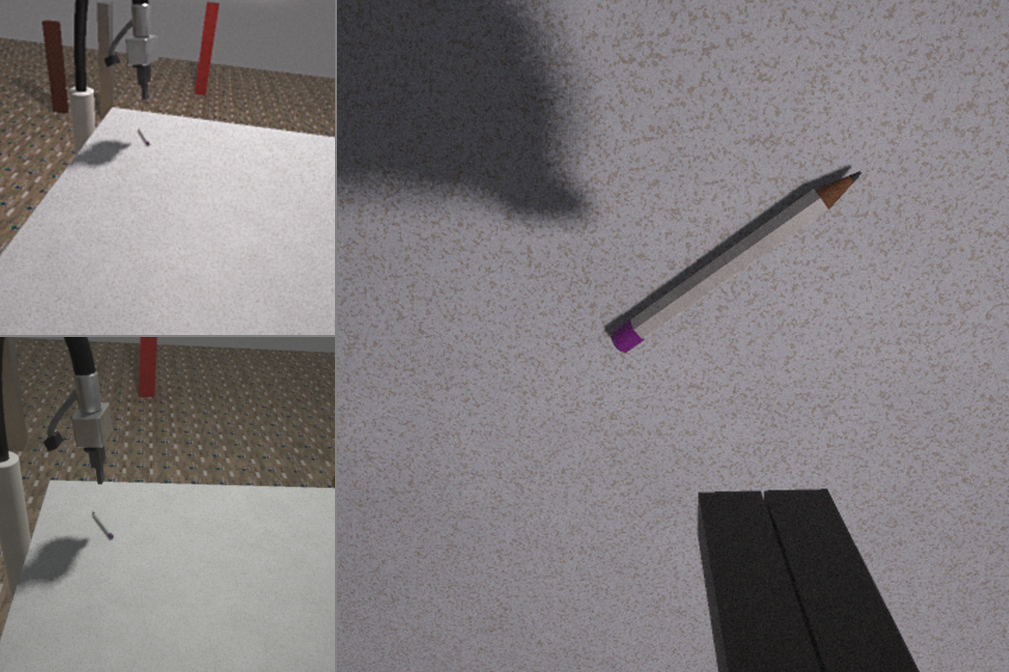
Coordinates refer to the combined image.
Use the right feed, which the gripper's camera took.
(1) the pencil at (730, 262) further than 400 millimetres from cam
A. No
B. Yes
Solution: A
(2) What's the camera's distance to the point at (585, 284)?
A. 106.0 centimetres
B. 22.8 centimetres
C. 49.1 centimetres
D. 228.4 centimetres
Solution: B
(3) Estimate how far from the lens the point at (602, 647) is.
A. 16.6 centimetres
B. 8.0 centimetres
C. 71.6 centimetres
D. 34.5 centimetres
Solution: D
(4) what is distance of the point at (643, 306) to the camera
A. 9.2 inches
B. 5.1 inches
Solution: A
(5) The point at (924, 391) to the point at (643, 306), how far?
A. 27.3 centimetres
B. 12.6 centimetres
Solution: B
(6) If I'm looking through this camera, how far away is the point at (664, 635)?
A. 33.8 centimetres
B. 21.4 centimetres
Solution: A
